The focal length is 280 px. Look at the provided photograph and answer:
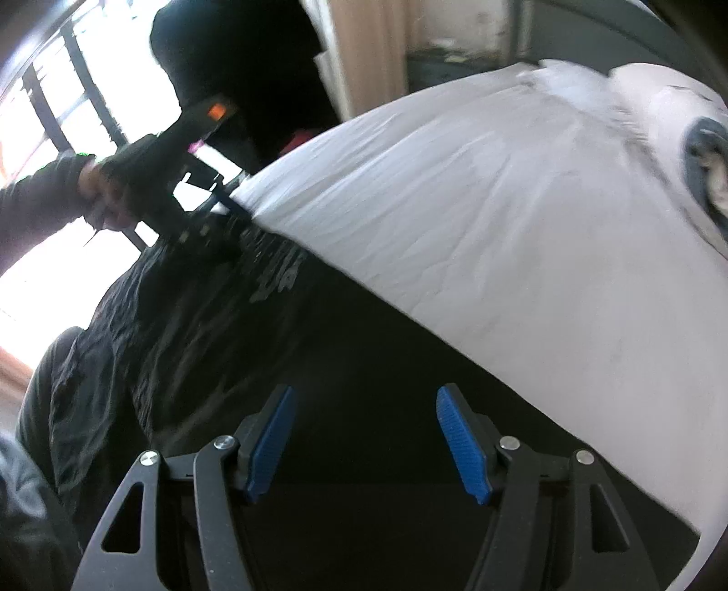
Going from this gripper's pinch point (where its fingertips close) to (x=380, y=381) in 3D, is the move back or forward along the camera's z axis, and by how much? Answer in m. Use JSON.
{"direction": "forward", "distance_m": 0.045}

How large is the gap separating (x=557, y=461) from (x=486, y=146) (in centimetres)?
35.6

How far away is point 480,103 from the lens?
0.362 m

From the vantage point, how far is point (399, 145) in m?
0.301

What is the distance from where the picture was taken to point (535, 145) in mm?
289

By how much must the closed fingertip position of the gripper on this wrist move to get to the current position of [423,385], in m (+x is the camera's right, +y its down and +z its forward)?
(0.034, 0.009, 0.040)

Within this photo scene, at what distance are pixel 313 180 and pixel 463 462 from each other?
30.1 cm

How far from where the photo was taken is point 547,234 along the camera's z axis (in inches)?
8.58

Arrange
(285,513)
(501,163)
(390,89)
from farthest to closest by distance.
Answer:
(390,89)
(501,163)
(285,513)

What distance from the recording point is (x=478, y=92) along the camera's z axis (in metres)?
0.392

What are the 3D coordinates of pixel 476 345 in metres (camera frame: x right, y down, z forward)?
(0.075, 0.022, 0.180)

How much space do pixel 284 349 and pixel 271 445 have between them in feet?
0.385

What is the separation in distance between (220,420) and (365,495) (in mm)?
114

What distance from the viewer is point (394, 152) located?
294mm

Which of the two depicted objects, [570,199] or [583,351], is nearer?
[583,351]

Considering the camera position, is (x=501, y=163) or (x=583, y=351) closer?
(x=583, y=351)

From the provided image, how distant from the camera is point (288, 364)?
0.189 meters

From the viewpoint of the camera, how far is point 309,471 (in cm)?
15.4

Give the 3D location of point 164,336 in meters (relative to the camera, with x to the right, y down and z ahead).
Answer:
(-0.198, 0.023, 0.216)

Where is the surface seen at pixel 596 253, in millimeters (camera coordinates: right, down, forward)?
(227, -59, 203)

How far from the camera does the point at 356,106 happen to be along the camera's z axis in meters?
1.296

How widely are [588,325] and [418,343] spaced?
0.483 ft

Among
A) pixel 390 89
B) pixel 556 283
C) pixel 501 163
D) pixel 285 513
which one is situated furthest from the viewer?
pixel 390 89

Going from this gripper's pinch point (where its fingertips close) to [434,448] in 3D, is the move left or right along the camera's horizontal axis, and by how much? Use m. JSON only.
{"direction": "right", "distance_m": 0.039}

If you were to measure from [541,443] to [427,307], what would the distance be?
0.414ft

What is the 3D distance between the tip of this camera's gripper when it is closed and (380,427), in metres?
0.044

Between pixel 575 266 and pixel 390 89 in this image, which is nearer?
pixel 575 266
